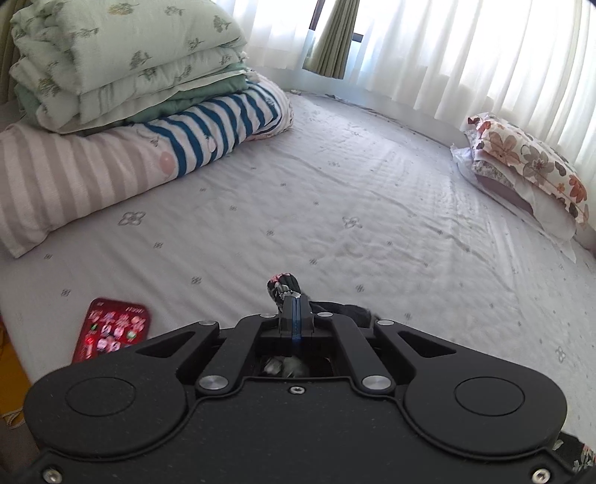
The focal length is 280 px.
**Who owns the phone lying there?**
I can't tell from the photo.

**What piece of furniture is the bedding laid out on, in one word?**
Bed

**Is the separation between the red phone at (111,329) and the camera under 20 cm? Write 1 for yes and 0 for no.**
0

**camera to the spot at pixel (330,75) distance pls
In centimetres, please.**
138.3 cm

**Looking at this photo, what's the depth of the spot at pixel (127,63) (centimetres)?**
28.4 cm

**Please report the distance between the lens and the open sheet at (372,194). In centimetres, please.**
64.4 cm

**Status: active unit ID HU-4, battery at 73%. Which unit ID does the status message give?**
HU-4

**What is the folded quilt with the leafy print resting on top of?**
It is stacked on top of striped bedding.

